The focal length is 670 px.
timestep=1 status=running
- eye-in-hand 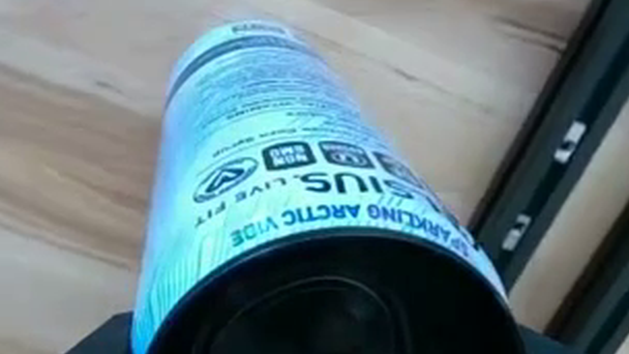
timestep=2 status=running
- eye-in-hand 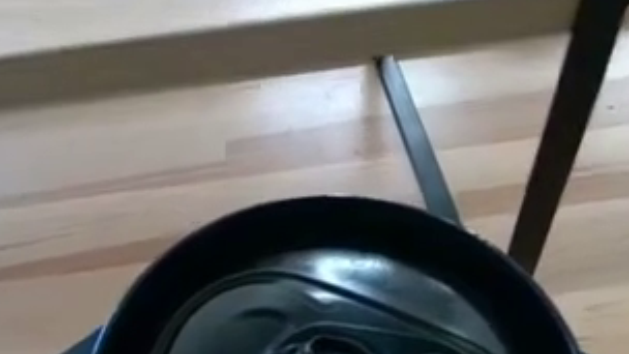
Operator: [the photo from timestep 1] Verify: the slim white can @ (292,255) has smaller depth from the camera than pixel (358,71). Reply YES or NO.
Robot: YES.
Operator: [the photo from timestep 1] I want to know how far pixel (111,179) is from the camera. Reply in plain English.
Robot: That's 254 millimeters.
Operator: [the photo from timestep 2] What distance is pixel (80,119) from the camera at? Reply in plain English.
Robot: Looks like 353 millimeters.
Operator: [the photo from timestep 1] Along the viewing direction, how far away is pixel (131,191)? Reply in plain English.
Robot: Its depth is about 257 millimeters.
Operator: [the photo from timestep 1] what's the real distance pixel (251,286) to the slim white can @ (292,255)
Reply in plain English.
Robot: I get 7 millimeters.
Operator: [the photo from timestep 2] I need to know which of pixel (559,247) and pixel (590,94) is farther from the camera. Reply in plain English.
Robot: Pixel (559,247) is further.
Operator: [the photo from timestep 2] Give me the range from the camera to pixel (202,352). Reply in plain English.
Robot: Close to 83 millimeters.
